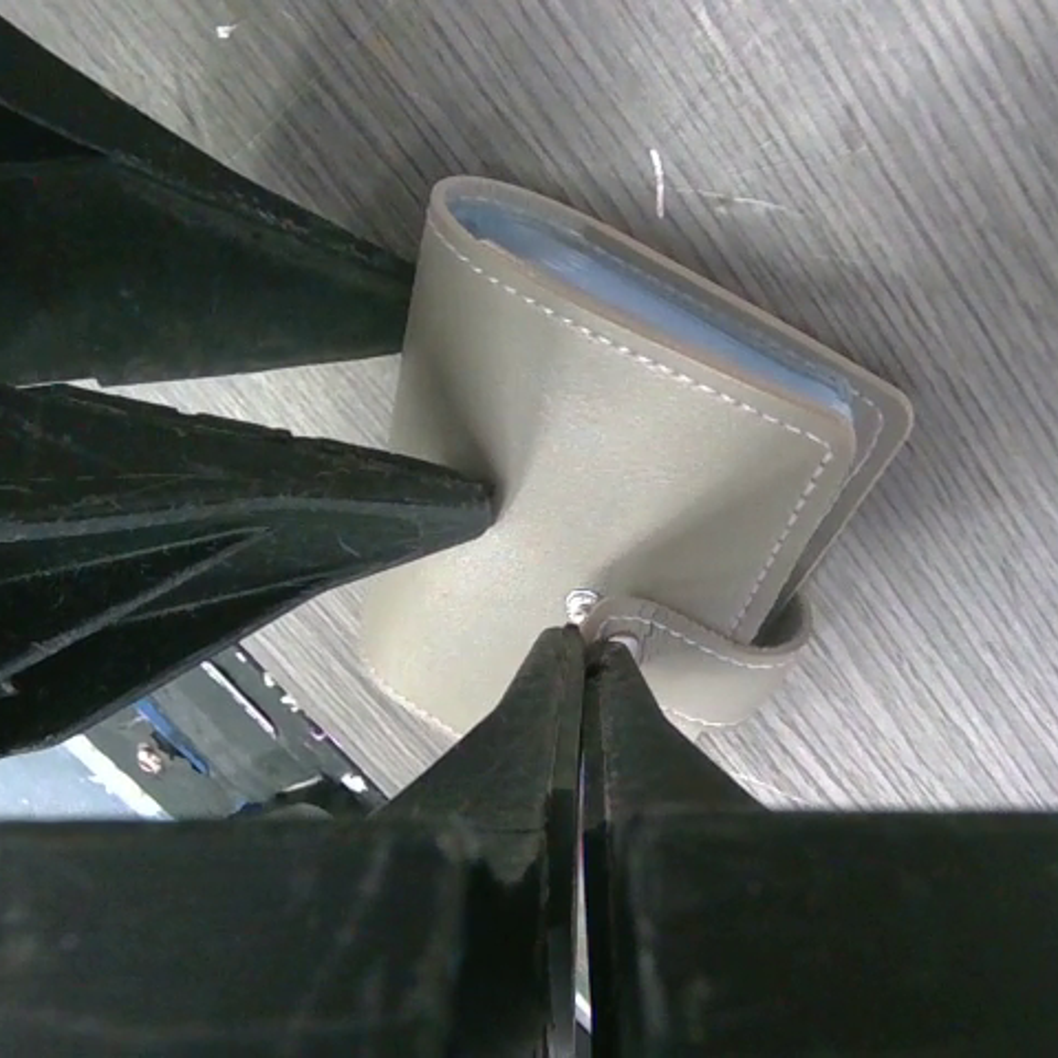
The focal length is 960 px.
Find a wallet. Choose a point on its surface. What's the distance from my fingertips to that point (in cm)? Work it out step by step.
Where the fingertips would meet: pixel (584, 657), depth ~ 14.9 cm
Wallet: pixel (675, 439), depth ~ 13.1 cm
Ahead = object depth - fingertip depth = 13.1 - 14.9 = -1.8 cm
Right of the fingertips ~ 1.3 cm
Down from the fingertips ~ -3.2 cm
Total distance = sqrt(ahead**2 + right**2 + down**2) = sqrt((-1.8)**2 + 1.3**2 + (-3.2)**2) = 3.9 cm
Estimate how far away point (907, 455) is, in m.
0.150
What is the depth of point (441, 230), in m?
0.136
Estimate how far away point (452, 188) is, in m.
0.139
